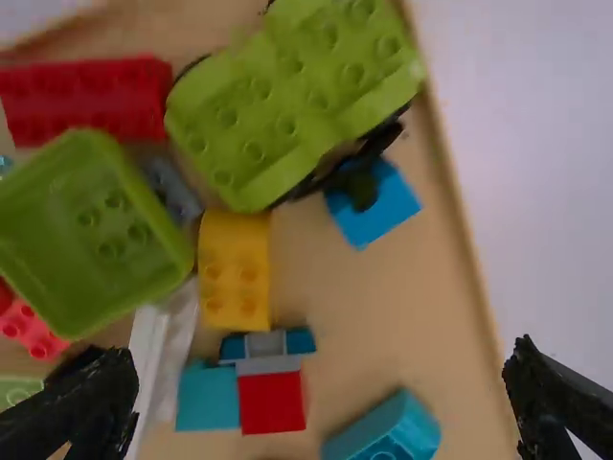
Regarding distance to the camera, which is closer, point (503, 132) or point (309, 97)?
point (309, 97)

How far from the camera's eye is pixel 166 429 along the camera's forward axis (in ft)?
0.74

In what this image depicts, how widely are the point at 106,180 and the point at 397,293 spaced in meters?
0.14

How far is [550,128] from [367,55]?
0.302 feet

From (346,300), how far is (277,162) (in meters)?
0.09

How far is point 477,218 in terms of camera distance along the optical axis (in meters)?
0.18

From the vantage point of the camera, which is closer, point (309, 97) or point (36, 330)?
point (309, 97)

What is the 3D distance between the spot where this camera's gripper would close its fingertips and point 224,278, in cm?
8.7

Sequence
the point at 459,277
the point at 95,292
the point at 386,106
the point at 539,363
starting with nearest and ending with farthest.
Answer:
the point at 539,363 → the point at 386,106 → the point at 95,292 → the point at 459,277

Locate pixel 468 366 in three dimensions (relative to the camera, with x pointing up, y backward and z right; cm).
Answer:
(-7.4, -20.6, 8.5)

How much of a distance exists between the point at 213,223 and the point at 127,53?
0.269ft

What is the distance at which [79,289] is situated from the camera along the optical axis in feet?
0.53

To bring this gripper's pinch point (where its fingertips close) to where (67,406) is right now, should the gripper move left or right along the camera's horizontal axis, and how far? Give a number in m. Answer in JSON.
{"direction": "left", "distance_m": 0.047}

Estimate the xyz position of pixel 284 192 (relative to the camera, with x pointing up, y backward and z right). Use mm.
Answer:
(17, -151, -12)

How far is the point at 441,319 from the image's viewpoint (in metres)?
0.20

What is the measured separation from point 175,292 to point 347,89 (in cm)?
11.8

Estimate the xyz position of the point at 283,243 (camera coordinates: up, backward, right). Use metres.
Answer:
(-0.005, -0.186, -0.015)

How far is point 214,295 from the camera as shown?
172 mm

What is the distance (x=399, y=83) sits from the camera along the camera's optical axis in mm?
139

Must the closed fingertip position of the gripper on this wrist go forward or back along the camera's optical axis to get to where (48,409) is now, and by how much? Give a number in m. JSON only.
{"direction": "back", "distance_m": 0.030}

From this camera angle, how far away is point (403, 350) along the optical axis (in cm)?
20.4

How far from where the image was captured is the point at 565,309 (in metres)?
0.20

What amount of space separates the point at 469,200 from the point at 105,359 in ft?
0.52

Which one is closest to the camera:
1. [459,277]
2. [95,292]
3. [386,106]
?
[386,106]

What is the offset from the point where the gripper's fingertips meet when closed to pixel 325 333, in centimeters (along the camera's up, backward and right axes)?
(-2.0, -10.7, 0.5)

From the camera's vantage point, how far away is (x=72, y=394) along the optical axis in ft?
0.23

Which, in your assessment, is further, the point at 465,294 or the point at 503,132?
the point at 465,294
